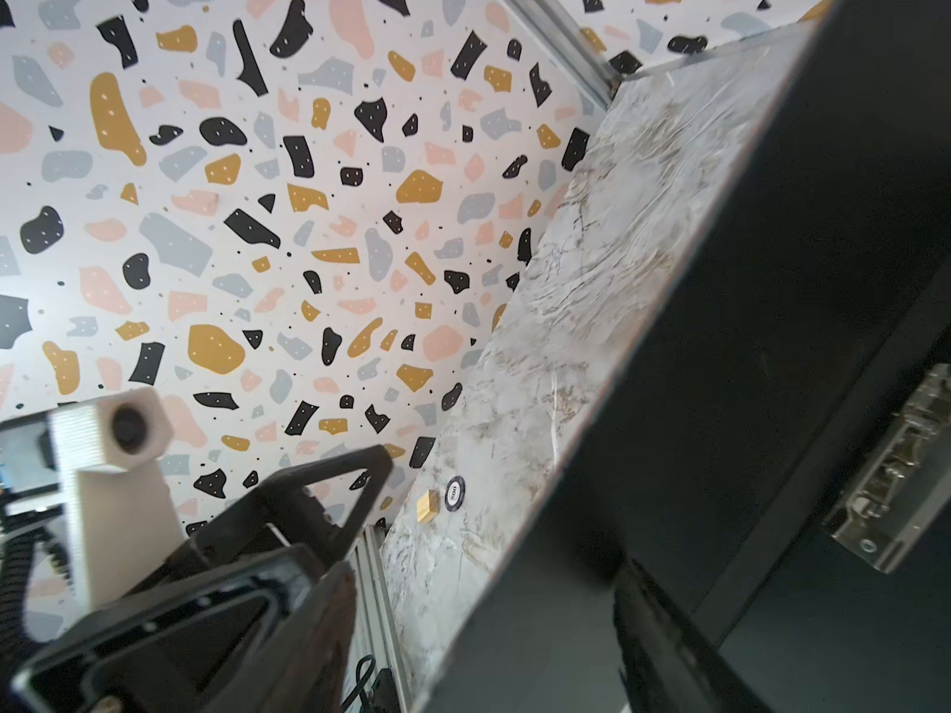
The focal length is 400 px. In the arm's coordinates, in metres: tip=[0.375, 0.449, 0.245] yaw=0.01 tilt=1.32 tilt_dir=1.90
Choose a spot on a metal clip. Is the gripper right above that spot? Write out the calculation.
Metal clip: at (924, 462)
Where the gripper would land: (812, 646)
Gap right in the image ≈ 0.079 m
Gap up in the image ≈ 0.061 m
Image right, in the arm's axes = (cos(yaw), sin(yaw)) = (cos(0.01), sin(0.01)) = (1.000, 0.010)
Image up, in the arm's axes = (-sin(yaw), cos(yaw)) = (-0.010, 1.000)
Move = gap right × image right + gap up × image up = 0.079 × (1.000, 0.010) + 0.061 × (-0.010, 1.000) = (0.078, 0.062) m
New position = tip + move = (0.375, 0.449) + (0.078, 0.062) = (0.453, 0.511) m
Length of the move = √(0.078² + 0.062²) = 0.100 m
Lined up (within 0.02 m)? 0.100 ≥ 0.02, so no
